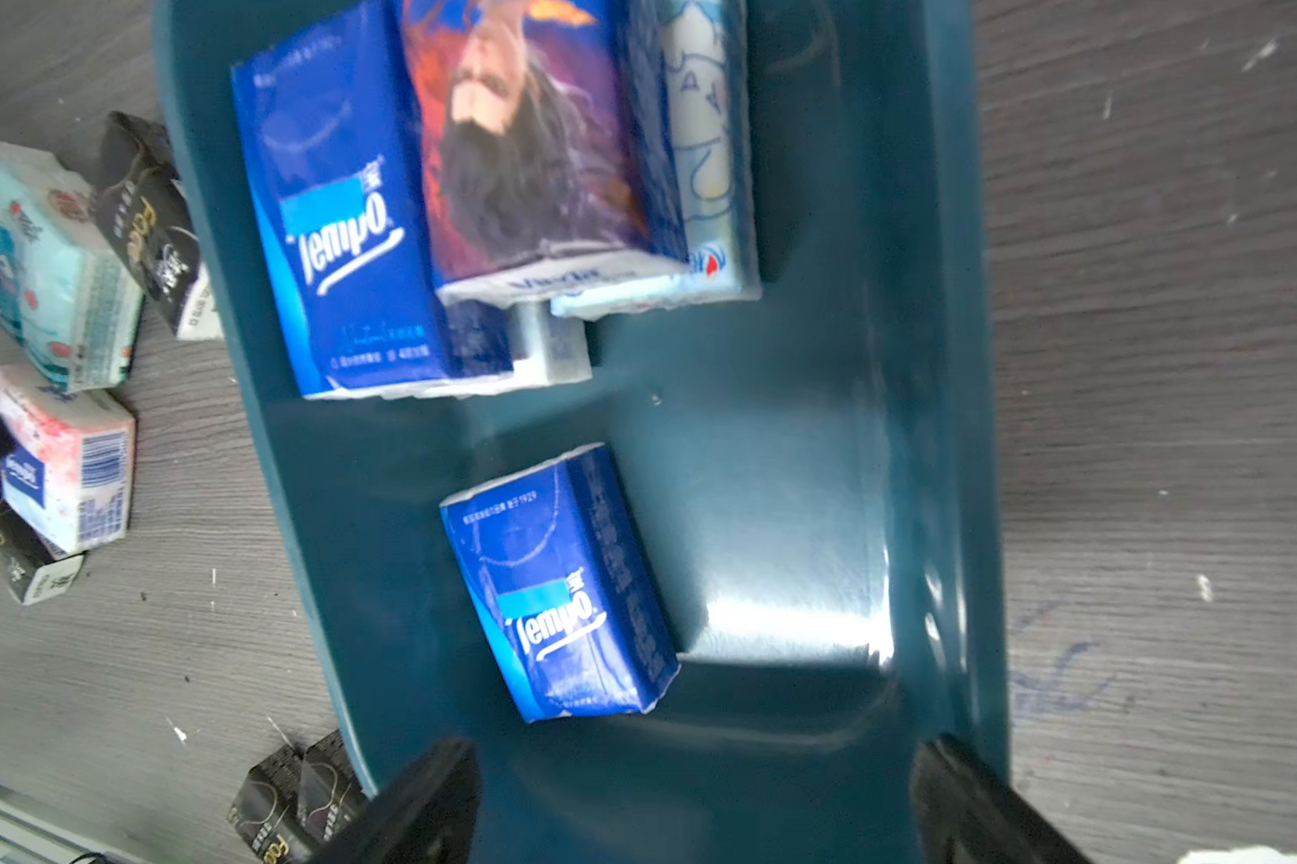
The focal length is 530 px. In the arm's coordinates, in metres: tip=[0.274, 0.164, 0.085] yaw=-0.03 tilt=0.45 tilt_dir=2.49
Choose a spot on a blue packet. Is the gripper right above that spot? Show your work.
Blue packet: at (560, 587)
Spot straight below the gripper: (799, 586)
Gap right in the picture ≈ -0.062 m
Gap up in the picture ≈ 0.003 m
Picture right, in the arm's axes = (cos(yaw), sin(yaw)) = (cos(-0.03), sin(-0.03)) = (1.000, -0.030)
Picture up, in the arm's axes = (-sin(yaw), cos(yaw)) = (0.030, 1.000)
Move = gap right * picture right + gap up * picture up = -0.062 * (1.000, -0.030) + 0.003 * (0.030, 1.000) = (-0.062, 0.005) m
Goal = tip + move = (0.274, 0.164) + (-0.062, 0.005) = (0.212, 0.169) m
Distance to move = sqrt((-0.062)^2 + 0.005^2) = 0.062 m
Lined up (within 0.02 m)? 0.062 >= 0.02, so no
